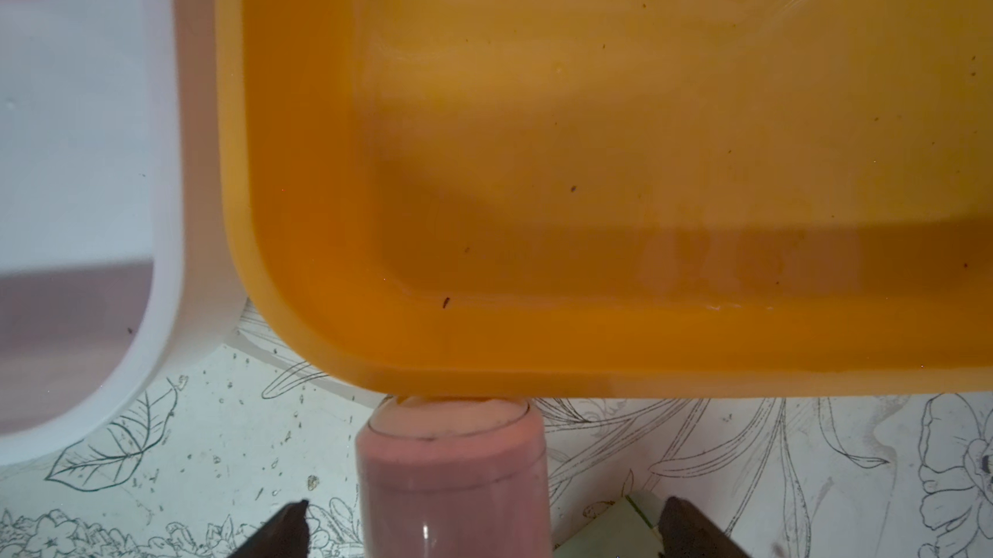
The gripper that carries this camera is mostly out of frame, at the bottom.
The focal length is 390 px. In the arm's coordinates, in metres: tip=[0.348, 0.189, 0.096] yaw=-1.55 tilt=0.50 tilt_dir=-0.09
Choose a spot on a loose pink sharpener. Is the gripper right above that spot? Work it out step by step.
Loose pink sharpener: at (456, 534)
Spot straight below the gripper: (487, 523)
Gap right in the picture ≈ -0.008 m
Gap up in the picture ≈ -0.002 m
Picture right, in the arm's axes = (cos(yaw), sin(yaw)) = (cos(-1.55), sin(-1.55)) = (0.021, -1.000)
Picture up, in the arm's axes = (-sin(yaw), cos(yaw)) = (1.000, 0.021)
Move = gap right * picture right + gap up * picture up = -0.008 * (0.021, -1.000) + (-0.002) * (1.000, 0.021) = (-0.002, 0.008) m
New position = tip + move = (0.348, 0.189) + (-0.002, 0.008) = (0.346, 0.197) m
Length of the move = sqrt((-0.002)^2 + 0.008^2) = 0.008 m
Lined up (within 0.02 m)? 0.008 < 0.02, so yes
